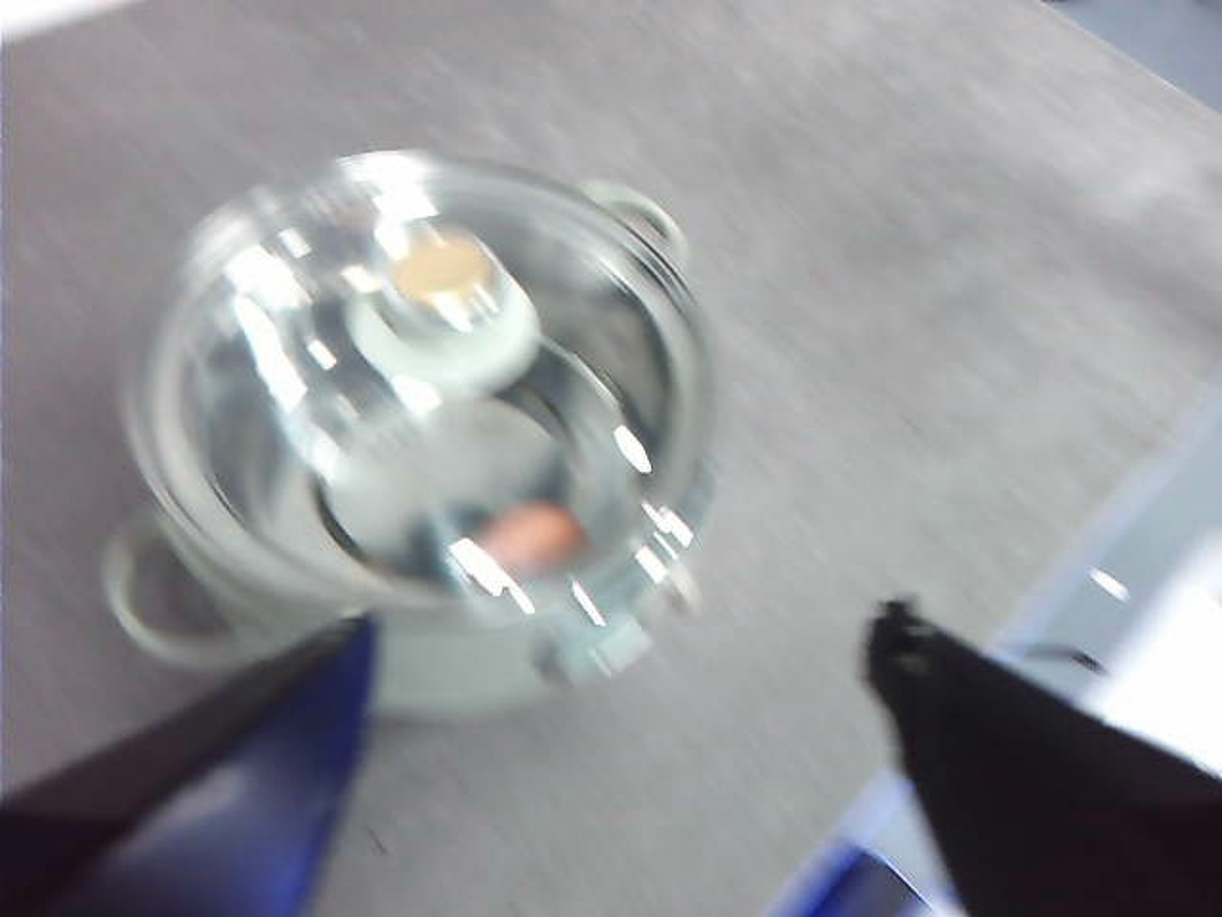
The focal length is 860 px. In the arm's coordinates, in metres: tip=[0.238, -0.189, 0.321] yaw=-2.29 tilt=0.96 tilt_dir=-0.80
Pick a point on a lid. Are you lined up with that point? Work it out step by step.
Lid: at (413, 323)
Going straight down, the gripper lands at: (550, 912)
Gap right in the picture ≈ -0.064 m
Gap up in the picture ≈ 0.169 m
Picture right, in the arm's axes = (cos(yaw), sin(yaw)) = (cos(-2.29), sin(-2.29)) = (-0.659, -0.752)
Picture up, in the arm's axes = (-sin(yaw), cos(yaw)) = (0.752, -0.659)
Move = gap right × picture right + gap up × picture up = -0.064 × (-0.659, -0.752) + 0.169 × (0.752, -0.659) = (0.169, -0.063) m
New position = tip + move = (0.238, -0.189) + (0.169, -0.063) = (0.407, -0.252) m
Distance to move = √(0.169² + (-0.063)²) = 0.180 m
Lined up (within 0.02 m)? 0.180 ≥ 0.02, so no
